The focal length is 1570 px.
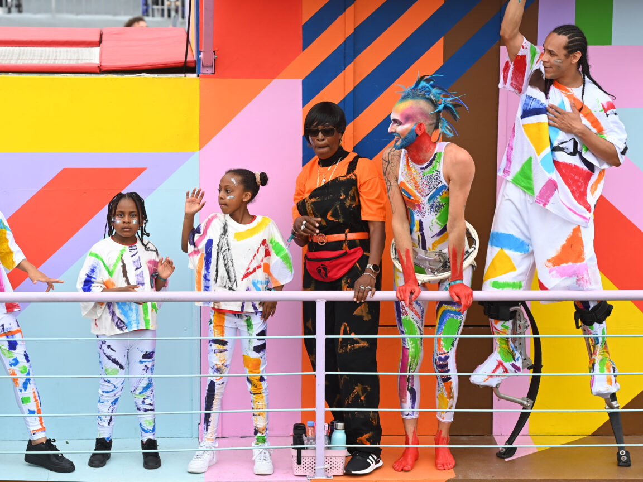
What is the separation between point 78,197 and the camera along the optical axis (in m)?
9.22

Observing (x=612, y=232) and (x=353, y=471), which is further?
(x=612, y=232)

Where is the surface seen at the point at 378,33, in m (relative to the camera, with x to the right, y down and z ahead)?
(0.34, -1.24, 9.31)

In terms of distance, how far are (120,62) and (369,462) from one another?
3.09m

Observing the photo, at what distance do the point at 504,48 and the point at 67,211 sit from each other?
2750 millimetres

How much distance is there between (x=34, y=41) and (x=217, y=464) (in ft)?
11.5

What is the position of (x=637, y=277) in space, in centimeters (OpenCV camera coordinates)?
(189, 22, 936)

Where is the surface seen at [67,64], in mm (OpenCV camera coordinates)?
(-1519, -1052, 9381)

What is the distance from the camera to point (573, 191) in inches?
315

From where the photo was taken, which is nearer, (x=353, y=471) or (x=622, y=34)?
(x=353, y=471)

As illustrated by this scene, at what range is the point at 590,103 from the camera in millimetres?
7957

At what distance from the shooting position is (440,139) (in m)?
8.33

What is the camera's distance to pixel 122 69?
9299 mm

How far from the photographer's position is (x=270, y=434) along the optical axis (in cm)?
935

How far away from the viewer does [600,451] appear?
8.57m

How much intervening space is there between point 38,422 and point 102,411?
0.36m

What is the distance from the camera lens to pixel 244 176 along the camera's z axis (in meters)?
8.39

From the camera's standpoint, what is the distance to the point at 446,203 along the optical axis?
25.4 ft

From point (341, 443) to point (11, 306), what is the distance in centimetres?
191

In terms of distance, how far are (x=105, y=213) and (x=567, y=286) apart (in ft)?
9.41
